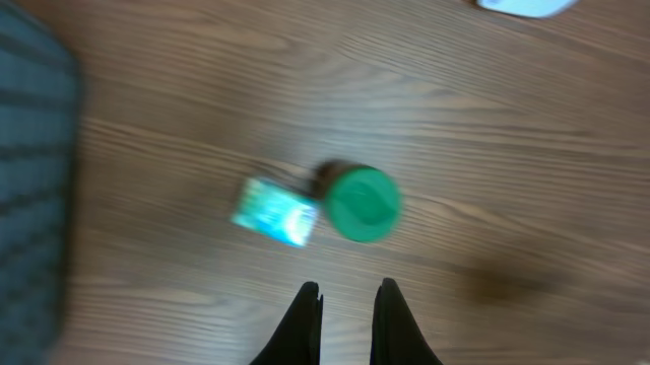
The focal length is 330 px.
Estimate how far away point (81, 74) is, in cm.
31.3
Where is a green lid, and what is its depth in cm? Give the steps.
Pixel: (362, 202)
Endpoints: (347, 171), (381, 238)
Span in the image = √((381 - 347)² + (238 - 171)²) = 75 px
True span ≈ 6.5 cm
Distance from the camera = focal length · true span / span in the image = 330 · 6.5 / 75 = 28.6 cm
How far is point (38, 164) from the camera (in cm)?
24.9
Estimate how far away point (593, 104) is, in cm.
38.8
